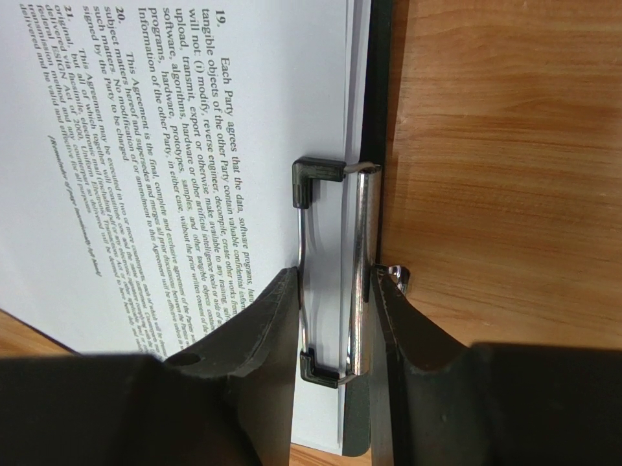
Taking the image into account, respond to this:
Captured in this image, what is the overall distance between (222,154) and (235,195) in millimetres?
16

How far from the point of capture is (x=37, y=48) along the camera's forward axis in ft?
0.58

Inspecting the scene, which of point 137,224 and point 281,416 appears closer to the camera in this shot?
point 281,416

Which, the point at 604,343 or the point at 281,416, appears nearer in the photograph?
the point at 281,416

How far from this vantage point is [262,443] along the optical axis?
7.4 centimetres

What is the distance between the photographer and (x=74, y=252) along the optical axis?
0.24 m

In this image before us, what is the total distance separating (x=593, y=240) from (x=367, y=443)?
0.458 feet

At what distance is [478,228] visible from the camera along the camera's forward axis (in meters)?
0.13

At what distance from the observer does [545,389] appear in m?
0.03

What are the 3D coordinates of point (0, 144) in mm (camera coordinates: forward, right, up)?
(222, -160, 46)

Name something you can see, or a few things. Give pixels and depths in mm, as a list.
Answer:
- sheets (164,116): 158 mm

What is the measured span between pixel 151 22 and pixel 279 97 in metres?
0.05

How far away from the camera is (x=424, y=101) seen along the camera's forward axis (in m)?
0.12

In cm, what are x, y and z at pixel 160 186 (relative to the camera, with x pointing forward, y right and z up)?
(17.7, -6.2, 1.9)

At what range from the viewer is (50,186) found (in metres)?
0.22

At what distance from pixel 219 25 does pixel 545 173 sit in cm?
10.7

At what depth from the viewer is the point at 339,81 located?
121 millimetres

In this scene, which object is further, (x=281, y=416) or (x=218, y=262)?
(x=218, y=262)
